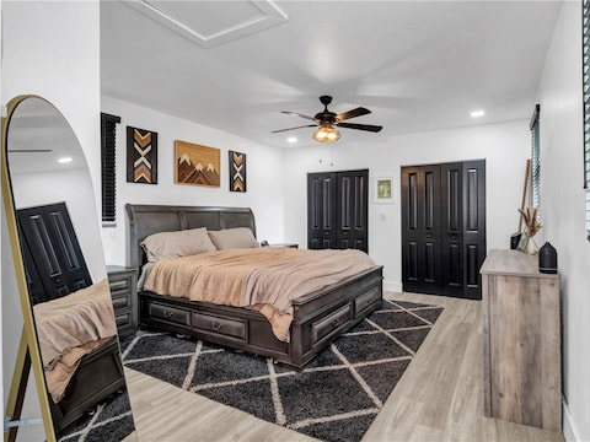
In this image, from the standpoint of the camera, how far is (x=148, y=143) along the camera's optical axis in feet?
14.5

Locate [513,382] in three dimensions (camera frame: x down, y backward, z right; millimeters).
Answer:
(954, -1934, 1291)

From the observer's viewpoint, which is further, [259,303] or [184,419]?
[259,303]

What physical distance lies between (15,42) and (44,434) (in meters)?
1.21

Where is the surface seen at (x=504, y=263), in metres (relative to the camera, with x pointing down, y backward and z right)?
(0.30, -2.29, 1.47)

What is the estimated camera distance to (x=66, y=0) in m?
1.37

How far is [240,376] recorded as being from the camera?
2.66 meters

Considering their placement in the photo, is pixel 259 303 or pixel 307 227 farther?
pixel 307 227

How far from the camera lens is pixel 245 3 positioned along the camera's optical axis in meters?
2.13

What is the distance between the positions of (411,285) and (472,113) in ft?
8.76

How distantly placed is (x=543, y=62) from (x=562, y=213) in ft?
5.01

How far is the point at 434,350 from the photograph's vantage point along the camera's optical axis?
118 inches

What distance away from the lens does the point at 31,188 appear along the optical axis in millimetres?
1070

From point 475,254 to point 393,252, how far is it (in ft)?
4.02

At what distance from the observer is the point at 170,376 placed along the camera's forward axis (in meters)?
2.70

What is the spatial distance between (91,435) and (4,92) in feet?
3.70

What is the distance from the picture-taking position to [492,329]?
199 cm

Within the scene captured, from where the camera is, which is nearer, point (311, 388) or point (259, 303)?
point (311, 388)

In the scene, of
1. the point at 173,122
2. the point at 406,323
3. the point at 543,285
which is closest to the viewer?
the point at 543,285

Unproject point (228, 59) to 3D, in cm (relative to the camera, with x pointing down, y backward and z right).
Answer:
(-136, -293, -55)

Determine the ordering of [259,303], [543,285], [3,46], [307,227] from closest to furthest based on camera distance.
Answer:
1. [3,46]
2. [543,285]
3. [259,303]
4. [307,227]

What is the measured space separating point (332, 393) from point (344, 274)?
1.30m

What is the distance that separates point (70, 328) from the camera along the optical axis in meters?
1.15
